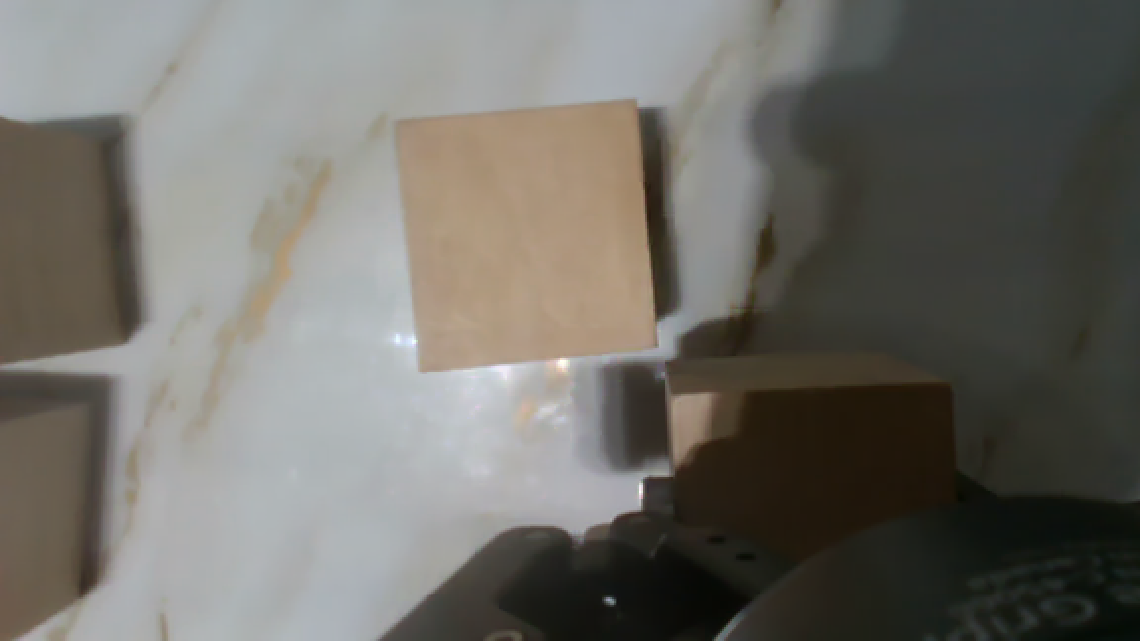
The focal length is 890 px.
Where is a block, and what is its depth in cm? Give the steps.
Pixel: (521, 179)
Edge pixels: (516, 112), (538, 358)
Size in the image = √((538 − 516)² + (358 − 112)²) = 247 px
Actual size ≈ 5.9 cm
Distance from the camera = focal length × actual size / size in the image = 890 × 5.9 / 247 = 21.3 cm
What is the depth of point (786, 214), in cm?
27.2
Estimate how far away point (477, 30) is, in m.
0.266
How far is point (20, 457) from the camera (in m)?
0.234
